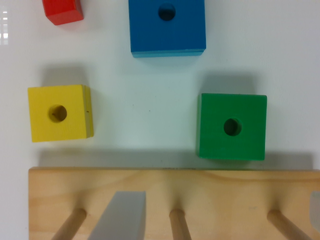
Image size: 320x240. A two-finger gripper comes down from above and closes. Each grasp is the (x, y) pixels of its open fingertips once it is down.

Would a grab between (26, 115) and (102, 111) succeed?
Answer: Yes

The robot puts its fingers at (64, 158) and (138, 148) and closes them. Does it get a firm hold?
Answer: No

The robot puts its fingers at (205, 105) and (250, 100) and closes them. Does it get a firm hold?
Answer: No

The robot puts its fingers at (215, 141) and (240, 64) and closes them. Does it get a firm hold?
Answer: No

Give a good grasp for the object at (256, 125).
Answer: [[186, 125], [268, 127]]

